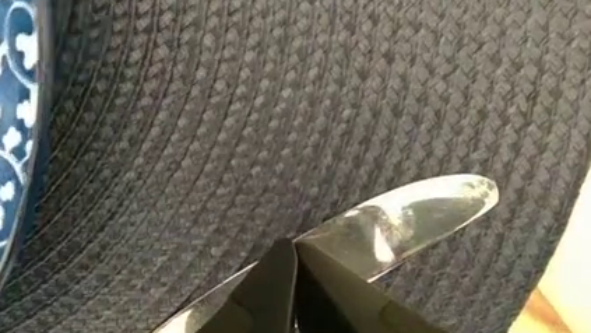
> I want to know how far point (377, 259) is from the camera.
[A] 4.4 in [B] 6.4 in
A
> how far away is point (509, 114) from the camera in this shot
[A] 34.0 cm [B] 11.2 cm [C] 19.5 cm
B
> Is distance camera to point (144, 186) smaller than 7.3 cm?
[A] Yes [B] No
B
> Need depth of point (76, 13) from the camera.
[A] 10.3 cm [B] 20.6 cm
A
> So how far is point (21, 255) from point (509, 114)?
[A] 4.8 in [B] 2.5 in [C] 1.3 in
A
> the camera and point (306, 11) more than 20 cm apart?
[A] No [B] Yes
A
